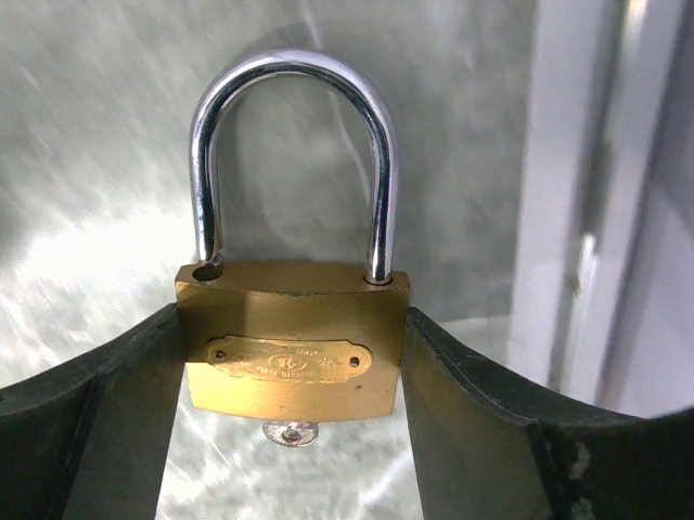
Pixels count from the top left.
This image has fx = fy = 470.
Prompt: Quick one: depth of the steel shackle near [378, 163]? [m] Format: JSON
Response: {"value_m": 0.122}

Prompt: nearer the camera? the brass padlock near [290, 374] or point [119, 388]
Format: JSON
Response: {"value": "point [119, 388]"}

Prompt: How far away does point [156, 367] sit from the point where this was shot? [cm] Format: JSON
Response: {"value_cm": 11.2}

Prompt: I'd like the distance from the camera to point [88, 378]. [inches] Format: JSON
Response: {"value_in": 3.3}

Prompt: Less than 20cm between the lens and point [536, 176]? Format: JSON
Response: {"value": true}

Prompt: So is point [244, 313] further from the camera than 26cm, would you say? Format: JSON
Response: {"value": false}

